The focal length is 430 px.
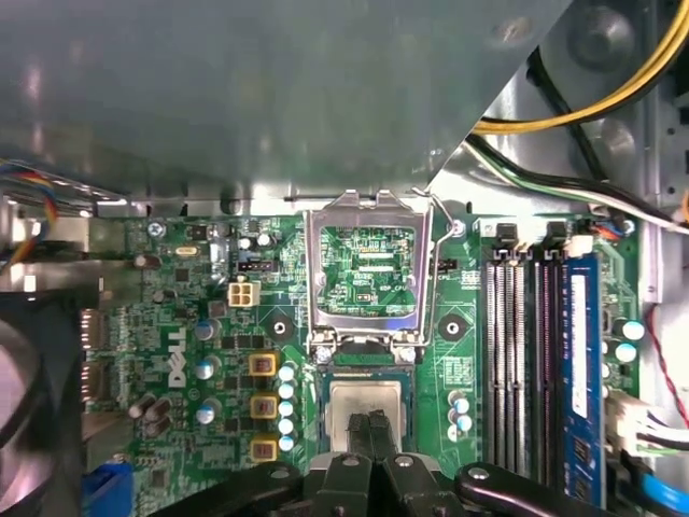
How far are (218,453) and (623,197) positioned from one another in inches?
8.07

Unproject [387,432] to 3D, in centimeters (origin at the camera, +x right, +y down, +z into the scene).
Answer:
(1.4, 5.6, 14.1)

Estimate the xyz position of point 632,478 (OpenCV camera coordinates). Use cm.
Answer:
(11.1, 8.3, 16.2)

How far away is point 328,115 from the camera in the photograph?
3.63 inches

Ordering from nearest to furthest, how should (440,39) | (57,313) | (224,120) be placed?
1. (440,39)
2. (224,120)
3. (57,313)

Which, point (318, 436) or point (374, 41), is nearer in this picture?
point (374, 41)

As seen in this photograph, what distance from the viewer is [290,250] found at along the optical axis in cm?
18.8

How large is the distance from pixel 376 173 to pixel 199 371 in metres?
0.11

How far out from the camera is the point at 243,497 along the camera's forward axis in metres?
0.09

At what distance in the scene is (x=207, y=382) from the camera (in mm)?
189

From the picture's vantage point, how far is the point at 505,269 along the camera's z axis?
0.18 metres

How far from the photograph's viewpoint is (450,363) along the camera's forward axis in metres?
0.18

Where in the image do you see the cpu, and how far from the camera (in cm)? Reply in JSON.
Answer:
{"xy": [371, 397], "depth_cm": 18.0}

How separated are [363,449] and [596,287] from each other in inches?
3.96

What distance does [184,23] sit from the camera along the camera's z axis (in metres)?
0.06

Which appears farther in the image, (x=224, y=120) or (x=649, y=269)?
(x=649, y=269)

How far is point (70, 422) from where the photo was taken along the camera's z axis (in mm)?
138

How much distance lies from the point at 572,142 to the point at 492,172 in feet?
0.13
